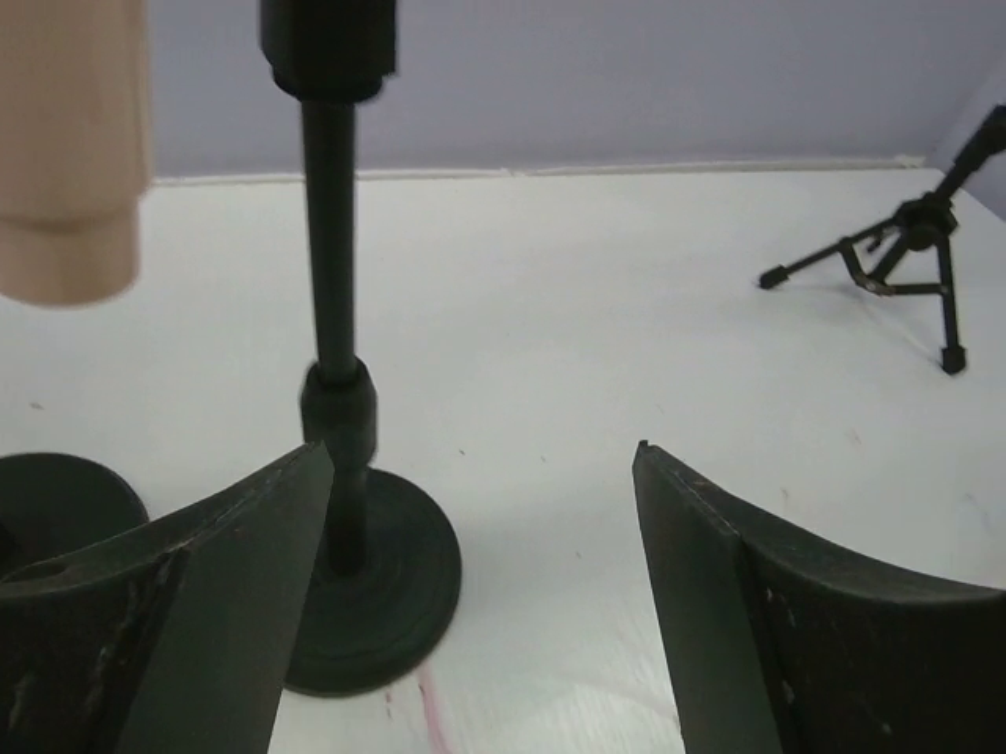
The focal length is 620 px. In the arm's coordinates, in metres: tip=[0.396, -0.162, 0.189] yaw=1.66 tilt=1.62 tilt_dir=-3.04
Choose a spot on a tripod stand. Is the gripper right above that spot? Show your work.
Tripod stand: pixel (923, 223)
Where the gripper would land: (426, 682)
Offset right in the picture ≈ 0.326 m
Offset up in the picture ≈ 0.301 m
Picture right, in the arm's axes = (cos(yaw), sin(yaw)) = (cos(1.66), sin(1.66)) = (-0.089, 0.996)
Picture up, in the arm's axes = (-sin(yaw), cos(yaw)) = (-0.996, -0.089)
Move = offset right * picture right + offset up * picture up = 0.326 * (-0.089, 0.996) + 0.301 * (-0.996, -0.089) = (-0.329, 0.298) m
Target = tip + move = (0.396, -0.162) + (-0.329, 0.298) = (0.067, 0.136) m
Distance to move = sqrt((-0.329)^2 + 0.298^2) = 0.444 m
Lined up (within 0.02 m)? 0.444 >= 0.02, so no
